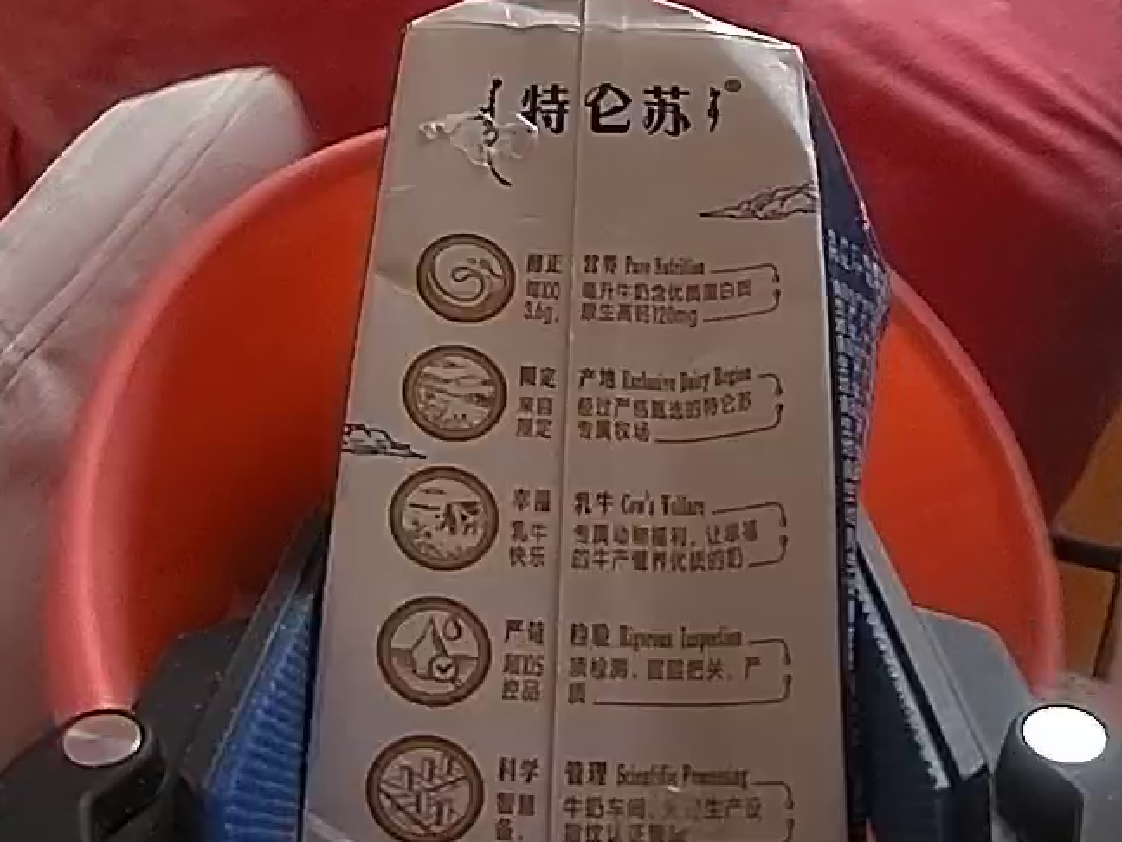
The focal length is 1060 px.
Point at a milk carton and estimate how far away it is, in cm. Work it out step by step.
Location: (601, 520)
Endpoints: (327, 561), (864, 559)
Apparent span = √((864 − 327)² + (561 − 559)²) = 537 px
Actual span ≈ 5.5 cm
Depth = focal length × actual span / apparent span = 1060 × 5.5 / 537 = 10.9 cm
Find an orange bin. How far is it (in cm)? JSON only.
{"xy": [186, 451], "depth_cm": 20.6}
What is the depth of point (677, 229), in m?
0.125
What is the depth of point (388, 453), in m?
0.112
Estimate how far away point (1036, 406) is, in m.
0.352
